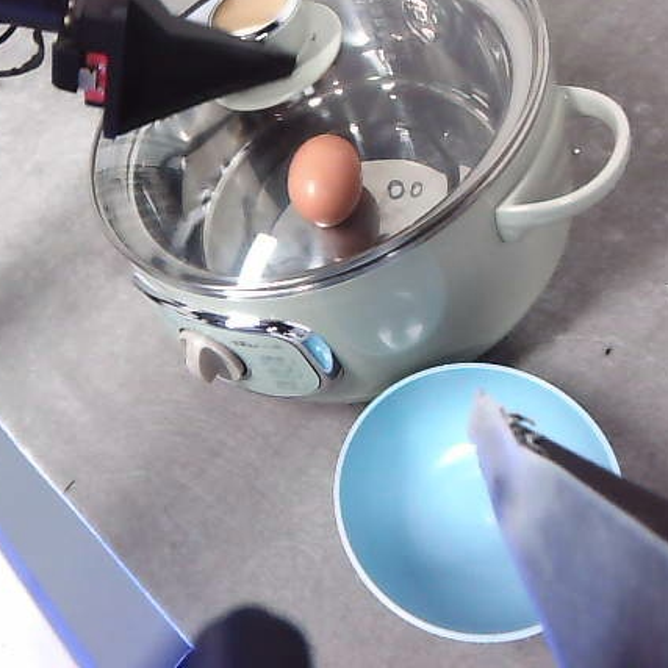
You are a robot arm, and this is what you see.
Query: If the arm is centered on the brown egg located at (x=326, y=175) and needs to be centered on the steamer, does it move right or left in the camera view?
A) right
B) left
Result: A)
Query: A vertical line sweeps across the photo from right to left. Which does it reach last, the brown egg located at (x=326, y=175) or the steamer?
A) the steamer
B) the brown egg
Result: B)
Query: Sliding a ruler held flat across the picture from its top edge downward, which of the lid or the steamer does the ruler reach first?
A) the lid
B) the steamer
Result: A)
